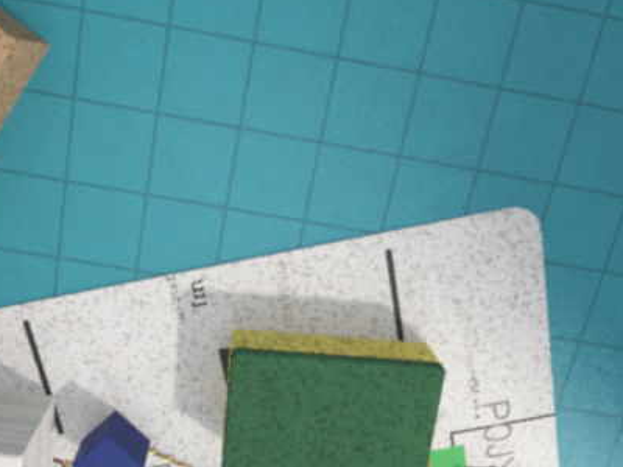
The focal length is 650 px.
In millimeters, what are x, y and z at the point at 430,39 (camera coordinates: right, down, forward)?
(48, -79, 278)

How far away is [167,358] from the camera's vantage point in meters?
0.30

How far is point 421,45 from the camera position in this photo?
10.95 inches

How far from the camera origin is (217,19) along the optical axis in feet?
0.87

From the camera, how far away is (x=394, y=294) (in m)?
0.30

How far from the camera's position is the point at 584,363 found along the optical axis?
1.055ft

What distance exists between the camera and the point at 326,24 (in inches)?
10.70

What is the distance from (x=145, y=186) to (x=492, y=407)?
0.638 feet

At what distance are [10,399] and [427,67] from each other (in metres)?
0.23

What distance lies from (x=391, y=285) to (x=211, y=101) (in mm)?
114

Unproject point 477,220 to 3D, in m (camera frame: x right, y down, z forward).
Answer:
(0.073, -0.006, 0.297)

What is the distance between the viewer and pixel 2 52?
21.9cm

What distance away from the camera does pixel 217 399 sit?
304mm
